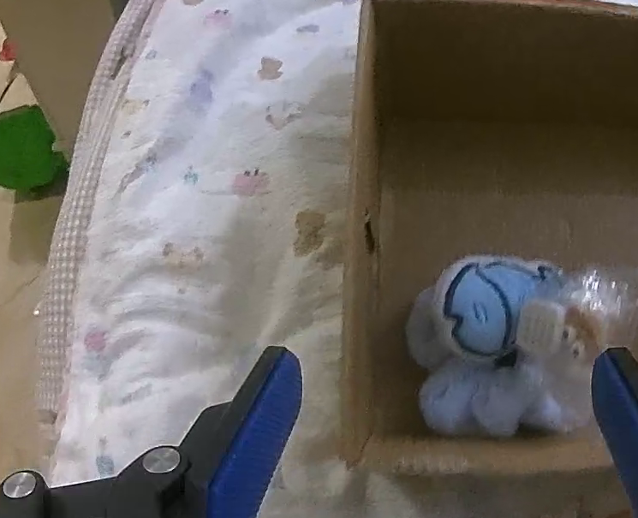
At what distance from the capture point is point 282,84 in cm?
38.2

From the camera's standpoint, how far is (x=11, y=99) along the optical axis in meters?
1.365

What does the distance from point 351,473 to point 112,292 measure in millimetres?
169

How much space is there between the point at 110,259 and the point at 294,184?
0.405ft

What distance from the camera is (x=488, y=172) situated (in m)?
0.278

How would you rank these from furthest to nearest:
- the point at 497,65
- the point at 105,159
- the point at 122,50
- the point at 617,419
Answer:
1. the point at 122,50
2. the point at 105,159
3. the point at 497,65
4. the point at 617,419

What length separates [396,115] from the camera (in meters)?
0.290

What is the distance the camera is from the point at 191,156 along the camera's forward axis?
33.8 cm

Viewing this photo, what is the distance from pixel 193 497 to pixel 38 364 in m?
0.329

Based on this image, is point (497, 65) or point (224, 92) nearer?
point (497, 65)

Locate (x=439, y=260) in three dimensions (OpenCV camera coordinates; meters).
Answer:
(0.063, 0.001, 0.271)

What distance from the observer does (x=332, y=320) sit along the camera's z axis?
0.281 meters

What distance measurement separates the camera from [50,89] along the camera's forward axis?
835 mm

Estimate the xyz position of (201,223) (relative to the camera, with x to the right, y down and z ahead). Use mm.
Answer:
(-71, -20, 312)

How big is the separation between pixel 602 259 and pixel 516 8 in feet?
0.478

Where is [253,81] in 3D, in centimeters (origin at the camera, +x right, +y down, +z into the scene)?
(-5.3, -13.1, 38.3)

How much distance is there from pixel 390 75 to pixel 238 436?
0.206 meters

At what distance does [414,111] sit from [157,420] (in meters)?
0.215

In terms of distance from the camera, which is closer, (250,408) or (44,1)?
(250,408)

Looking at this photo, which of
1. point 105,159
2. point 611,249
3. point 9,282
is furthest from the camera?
point 9,282

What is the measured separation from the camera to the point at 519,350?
8.43 inches

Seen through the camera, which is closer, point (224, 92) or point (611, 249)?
point (611, 249)

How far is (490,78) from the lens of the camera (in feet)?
0.794
